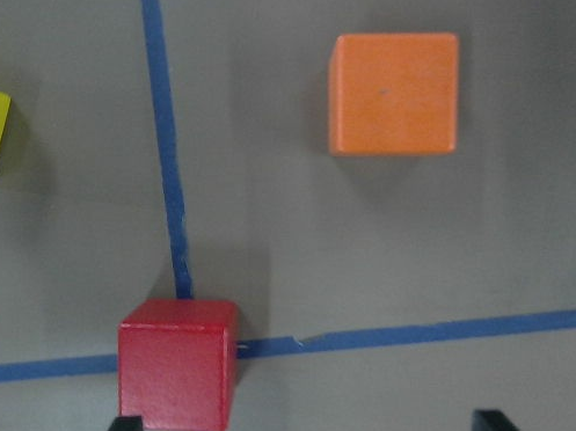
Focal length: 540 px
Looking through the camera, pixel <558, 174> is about 24.4 cm away.
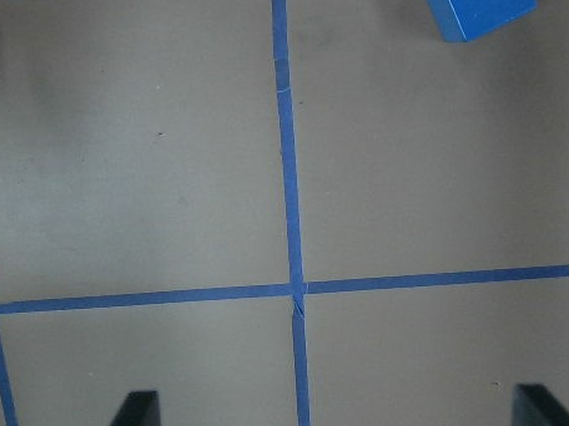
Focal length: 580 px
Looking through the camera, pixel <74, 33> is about 40.6 cm away.
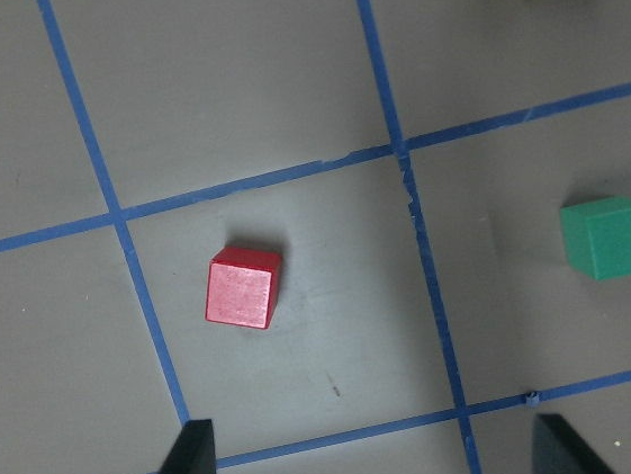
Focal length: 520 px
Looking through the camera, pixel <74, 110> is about 42.0 cm away.
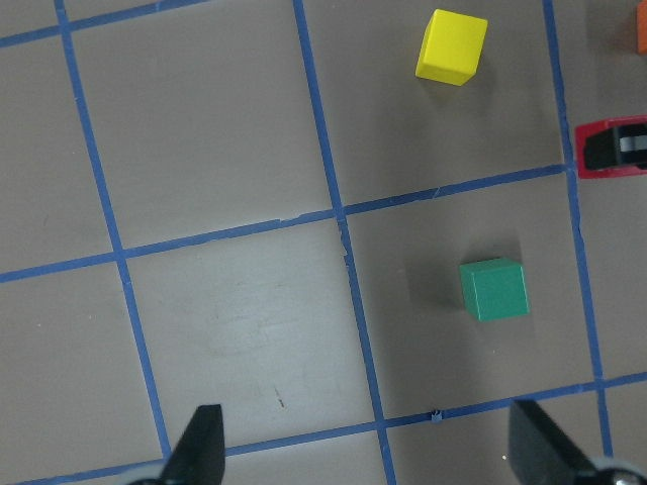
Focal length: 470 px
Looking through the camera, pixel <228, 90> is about 47.8 cm away.
